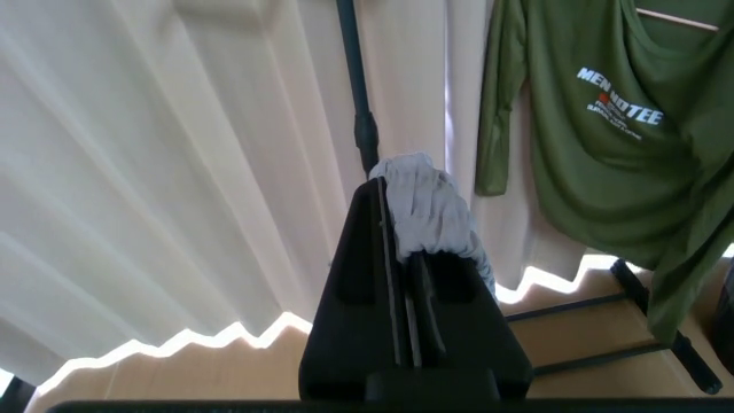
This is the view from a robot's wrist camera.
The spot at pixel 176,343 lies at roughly 130.7 cm from the camera.
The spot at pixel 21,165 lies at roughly 72.0 cm from the camera.
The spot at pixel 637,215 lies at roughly 67.1 cm from the camera.
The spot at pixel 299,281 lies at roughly 105.8 cm from the camera.
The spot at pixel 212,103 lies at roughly 65.2 cm from the camera.
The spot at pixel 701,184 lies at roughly 55.3 cm from the camera.
